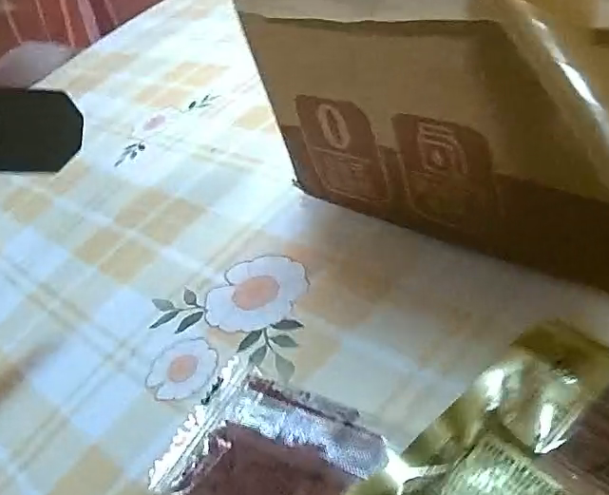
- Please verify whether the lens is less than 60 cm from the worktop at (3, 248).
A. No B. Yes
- B
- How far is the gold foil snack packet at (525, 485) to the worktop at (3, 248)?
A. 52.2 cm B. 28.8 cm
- B
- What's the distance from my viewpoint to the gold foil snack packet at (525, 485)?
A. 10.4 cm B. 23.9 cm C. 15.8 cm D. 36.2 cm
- C
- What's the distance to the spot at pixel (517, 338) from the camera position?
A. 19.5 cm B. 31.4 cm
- A
